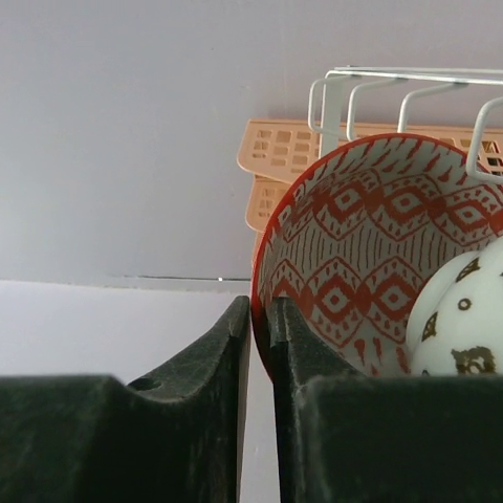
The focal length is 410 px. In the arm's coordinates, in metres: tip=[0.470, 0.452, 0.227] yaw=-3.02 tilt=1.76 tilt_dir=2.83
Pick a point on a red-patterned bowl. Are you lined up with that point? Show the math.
Red-patterned bowl: at (389, 206)
Spot straight below the gripper: (264, 304)
Error right in the picture ~ 0.060 m
Error up in the picture ~ -0.018 m, ignoring height (the point only appears above the landing spot because of the viewpoint)
Picture right, in the arm's axes = (cos(yaw), sin(yaw)) = (cos(-3.02), sin(-3.02)) = (-0.993, -0.121)
Picture up, in the arm's axes = (-sin(yaw), cos(yaw)) = (0.121, -0.993)
Move = error right * picture right + error up * picture up = 0.060 * (-0.993, -0.121) + (-0.018) * (0.121, -0.993) = (-0.062, 0.011) m
Goal = tip + move = (0.470, 0.452) + (-0.062, 0.011) = (0.408, 0.463) m
Length of the move = sqrt((-0.062)**2 + 0.011**2) = 0.063 m
Lined up (within 0.02 m)? 0.063 >= 0.02, so no
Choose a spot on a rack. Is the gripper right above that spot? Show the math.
Rack: at (457, 79)
Spot straight below the gripper: (264, 304)
Error right in the picture ~ 0.077 m
Error up in the picture ~ -0.072 m, ignoring height (the point only appears above the landing spot because of the viewpoint)
Picture right, in the arm's axes = (cos(yaw), sin(yaw)) = (cos(-3.02), sin(-3.02)) = (-0.993, -0.121)
Picture up, in the arm's axes = (-sin(yaw), cos(yaw)) = (0.121, -0.993)
Move = error right * picture right + error up * picture up = 0.077 * (-0.993, -0.121) + (-0.072) * (0.121, -0.993) = (-0.085, 0.062) m
Goal = tip + move = (0.470, 0.452) + (-0.085, 0.062) = (0.385, 0.514) m
Length of the move = sqrt((-0.085)**2 + 0.062**2) = 0.105 m
Lined up (within 0.02 m)? 0.105 >= 0.02, so no
